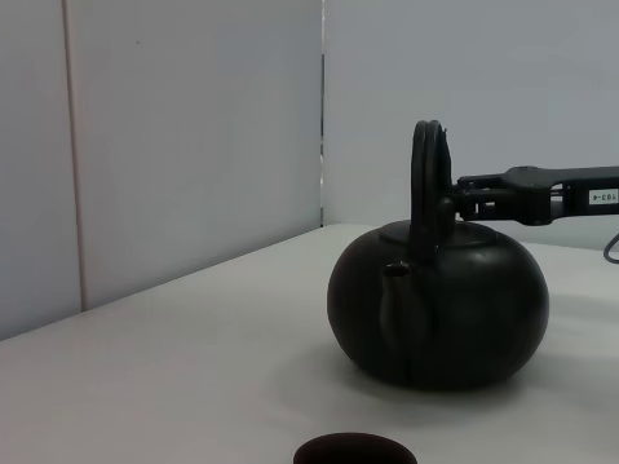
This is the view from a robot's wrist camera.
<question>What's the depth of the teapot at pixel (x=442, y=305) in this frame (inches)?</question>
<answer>16.9 in</answer>
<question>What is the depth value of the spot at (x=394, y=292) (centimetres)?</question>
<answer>39.1 cm</answer>
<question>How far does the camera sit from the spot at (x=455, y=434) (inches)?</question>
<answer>16.1 in</answer>
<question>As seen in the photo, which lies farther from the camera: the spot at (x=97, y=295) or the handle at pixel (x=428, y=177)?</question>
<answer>the spot at (x=97, y=295)</answer>
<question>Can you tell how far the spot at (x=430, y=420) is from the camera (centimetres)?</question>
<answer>42.5 cm</answer>
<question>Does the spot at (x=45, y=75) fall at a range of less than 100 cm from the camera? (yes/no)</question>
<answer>yes</answer>
